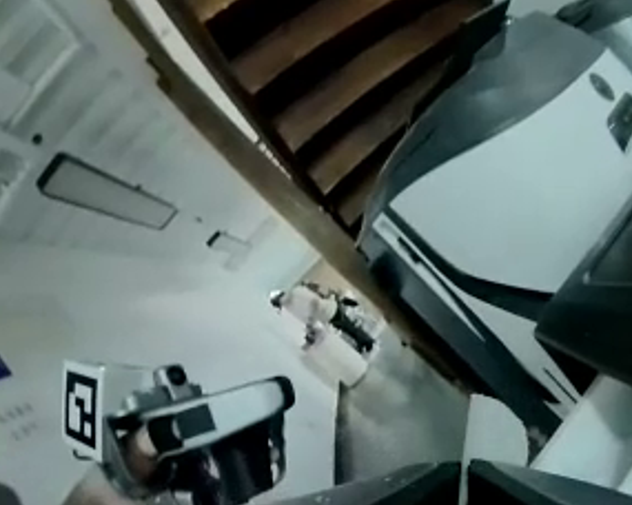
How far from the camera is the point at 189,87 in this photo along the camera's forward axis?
1552mm

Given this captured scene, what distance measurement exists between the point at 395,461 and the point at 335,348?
2.485 meters

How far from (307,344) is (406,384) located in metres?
2.181

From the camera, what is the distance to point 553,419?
60.9 cm

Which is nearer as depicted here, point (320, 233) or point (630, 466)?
point (630, 466)

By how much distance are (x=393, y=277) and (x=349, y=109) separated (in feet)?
2.942

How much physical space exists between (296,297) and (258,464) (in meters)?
4.460

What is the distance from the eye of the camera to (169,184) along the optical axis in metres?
2.980

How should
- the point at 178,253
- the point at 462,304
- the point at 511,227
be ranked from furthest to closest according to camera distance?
the point at 178,253 → the point at 462,304 → the point at 511,227

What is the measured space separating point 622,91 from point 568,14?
553 mm

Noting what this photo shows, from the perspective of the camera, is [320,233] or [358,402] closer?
[320,233]

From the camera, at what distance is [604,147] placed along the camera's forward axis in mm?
331

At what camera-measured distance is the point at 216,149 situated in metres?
1.682

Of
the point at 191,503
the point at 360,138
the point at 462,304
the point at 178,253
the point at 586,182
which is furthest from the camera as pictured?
the point at 178,253

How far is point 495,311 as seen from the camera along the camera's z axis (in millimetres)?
506

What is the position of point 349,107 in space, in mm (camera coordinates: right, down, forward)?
(107, -594, 1375)

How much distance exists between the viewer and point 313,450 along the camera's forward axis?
8.581 feet

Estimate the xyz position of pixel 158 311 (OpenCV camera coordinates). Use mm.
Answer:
(-1278, 430, 2803)

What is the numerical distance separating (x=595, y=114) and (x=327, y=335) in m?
4.363

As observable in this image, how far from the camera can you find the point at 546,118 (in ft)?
1.128

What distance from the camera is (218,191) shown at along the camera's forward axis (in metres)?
3.720

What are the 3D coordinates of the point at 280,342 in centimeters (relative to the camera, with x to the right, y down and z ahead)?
(-49.0, 113.8, 445.4)

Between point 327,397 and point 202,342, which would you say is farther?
point 327,397
